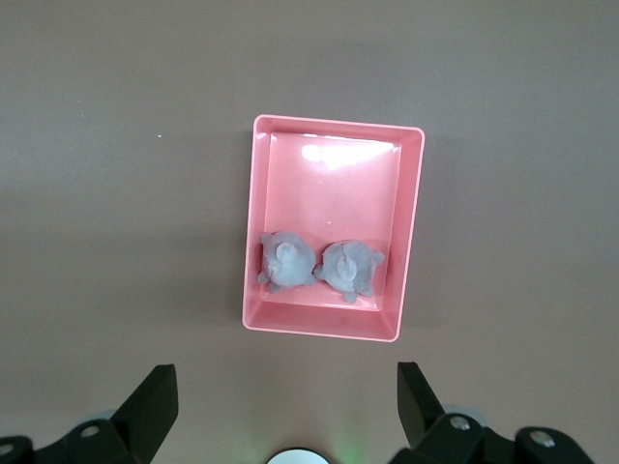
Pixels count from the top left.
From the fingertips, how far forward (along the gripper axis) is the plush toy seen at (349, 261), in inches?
16.4 inches or so.
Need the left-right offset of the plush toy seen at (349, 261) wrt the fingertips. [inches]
2.9 inches right or so.
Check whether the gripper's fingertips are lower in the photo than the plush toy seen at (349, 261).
Yes.
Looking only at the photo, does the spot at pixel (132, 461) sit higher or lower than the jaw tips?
In the photo, the spot at pixel (132, 461) appears lower than the jaw tips.
